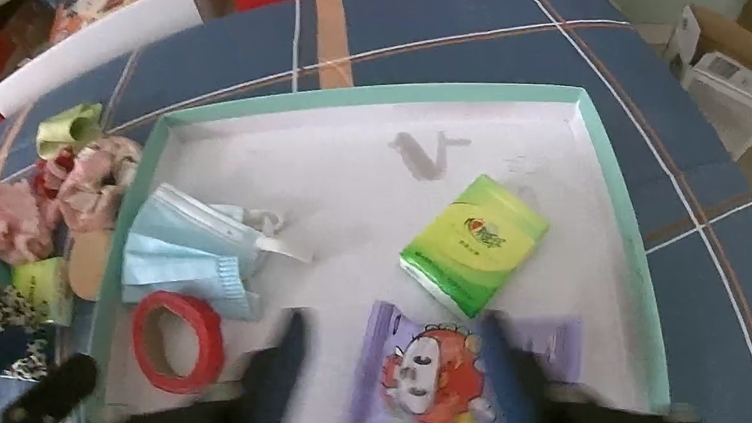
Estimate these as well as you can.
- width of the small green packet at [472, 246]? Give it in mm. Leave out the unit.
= 45
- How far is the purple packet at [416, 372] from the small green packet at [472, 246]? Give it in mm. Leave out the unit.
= 64
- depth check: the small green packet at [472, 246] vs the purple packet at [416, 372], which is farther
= small green packet
